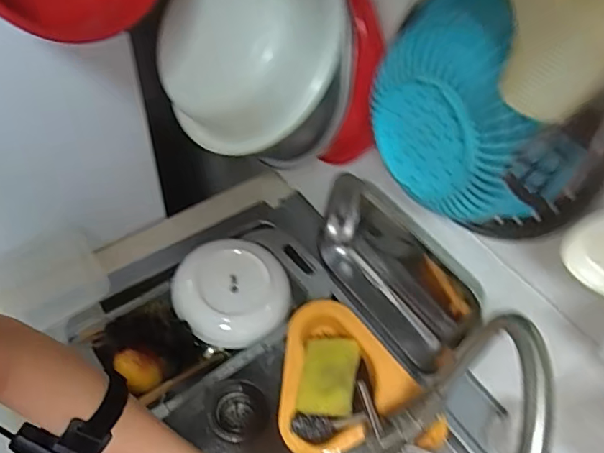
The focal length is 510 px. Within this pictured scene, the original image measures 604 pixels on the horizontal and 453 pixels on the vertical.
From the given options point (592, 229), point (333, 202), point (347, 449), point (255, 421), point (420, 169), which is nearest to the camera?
point (592, 229)

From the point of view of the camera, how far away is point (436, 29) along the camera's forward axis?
0.477 meters

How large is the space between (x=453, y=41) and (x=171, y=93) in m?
0.333

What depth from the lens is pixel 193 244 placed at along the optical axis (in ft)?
2.906

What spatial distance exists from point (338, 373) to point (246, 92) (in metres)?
0.388

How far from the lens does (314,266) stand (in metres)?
0.846

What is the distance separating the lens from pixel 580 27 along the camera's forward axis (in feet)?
0.974

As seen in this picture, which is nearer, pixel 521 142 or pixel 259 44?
pixel 521 142

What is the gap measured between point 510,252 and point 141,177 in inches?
23.46

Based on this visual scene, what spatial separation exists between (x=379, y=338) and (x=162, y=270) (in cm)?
37.0

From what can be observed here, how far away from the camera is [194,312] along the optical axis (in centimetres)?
78.5

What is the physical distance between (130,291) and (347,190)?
382 millimetres

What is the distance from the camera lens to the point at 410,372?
0.758m

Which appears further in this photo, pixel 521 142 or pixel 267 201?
pixel 267 201

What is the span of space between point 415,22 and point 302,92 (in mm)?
135

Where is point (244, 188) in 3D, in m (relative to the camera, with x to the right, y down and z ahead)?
(-0.118, -0.071, 1.004)

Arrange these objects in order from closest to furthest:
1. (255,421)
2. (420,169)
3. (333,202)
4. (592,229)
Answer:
1. (592,229)
2. (420,169)
3. (333,202)
4. (255,421)

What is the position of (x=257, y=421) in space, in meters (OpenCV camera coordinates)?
(-0.088, 0.381, 0.949)

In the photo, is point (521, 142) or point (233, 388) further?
point (233, 388)

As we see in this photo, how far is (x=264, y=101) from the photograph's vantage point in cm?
60.9

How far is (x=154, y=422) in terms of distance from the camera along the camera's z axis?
42.9 centimetres

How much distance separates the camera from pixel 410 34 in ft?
1.676

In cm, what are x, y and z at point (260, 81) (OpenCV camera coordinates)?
(-5.1, -16.1, 60.1)
